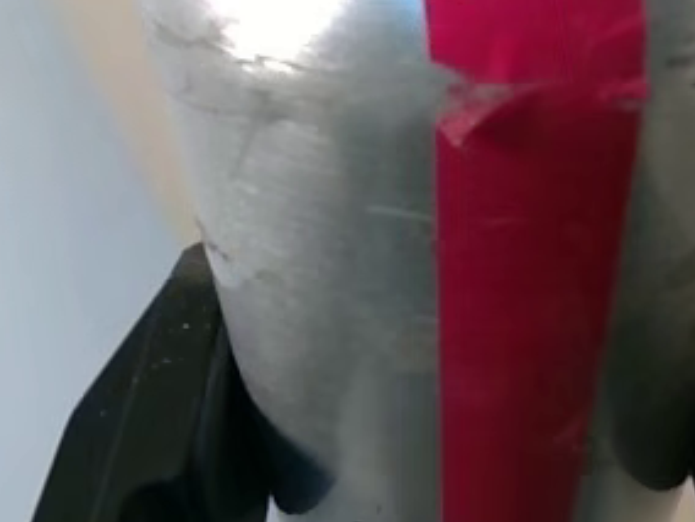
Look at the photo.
Depth reading at the uncapped bottle at column 480, row 140? [cm]

6.0

Depth reading at the surface at column 693, row 202? [cm]

6.7

Depth reading at the surface at column 196, row 454? [cm]

8.3

Depth reading at the surface at column 248, row 454? [cm]

9.9

Depth reading at the surface at column 679, row 138? [cm]

6.1

Depth reading at the surface at column 91, row 432? [cm]

8.6

what is distance of the surface at column 292, row 84 to the camera
[cm]

6.1

Give me the range from the camera to the surface at column 473, row 378. [cm]

7.6

